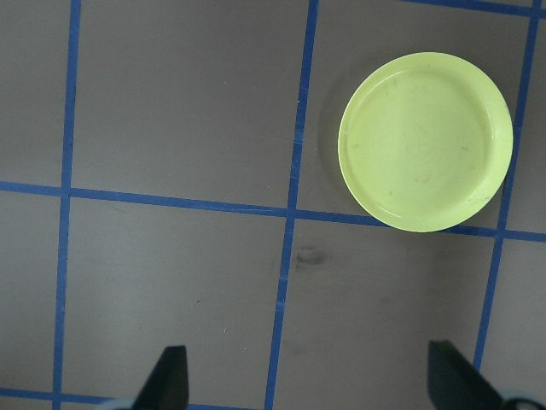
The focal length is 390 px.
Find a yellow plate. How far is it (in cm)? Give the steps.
Pixel: (426, 141)
Edges: (425, 52), (425, 231)
Span in the image = 231 - 52 = 179 px
Physical span: about 18.7 cm
Depth = focal length * physical span / span in the image = 390 * 18.7 / 179 = 40.7 cm
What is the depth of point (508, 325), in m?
0.459
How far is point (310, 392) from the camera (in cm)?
46.2
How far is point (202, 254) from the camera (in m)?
0.437
